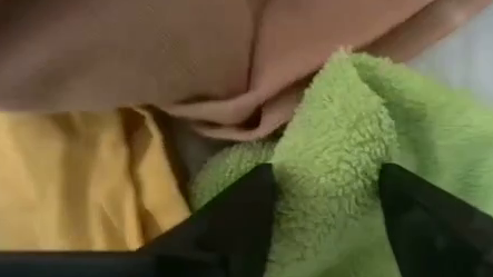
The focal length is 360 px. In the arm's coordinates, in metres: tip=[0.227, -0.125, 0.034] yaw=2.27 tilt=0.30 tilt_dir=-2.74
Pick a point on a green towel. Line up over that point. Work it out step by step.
Green towel: pixel (334, 182)
Spot straight below the gripper: (331, 181)
Error right in the image ≈ -0.002 m
Error up in the image ≈ 0.003 m
Image right, in the arm's axes = (cos(yaw), sin(yaw)) = (cos(2.27), sin(2.27)) = (-0.644, 0.765)
Image up, in the arm's axes = (-sin(yaw), cos(yaw)) = (-0.765, -0.644)
Move = error right × image right + error up × image up = -0.002 × (-0.644, 0.765) + 0.003 × (-0.765, -0.644) = (-0.001, -0.003) m
Target = tip + move = (0.227, -0.125) + (-0.001, -0.003) = (0.226, -0.128) m
Length of the move = √((-0.001)² + (-0.003)²) = 0.003 m
Already lined up (within 0.02 m)? 0.003 < 0.02, so yes
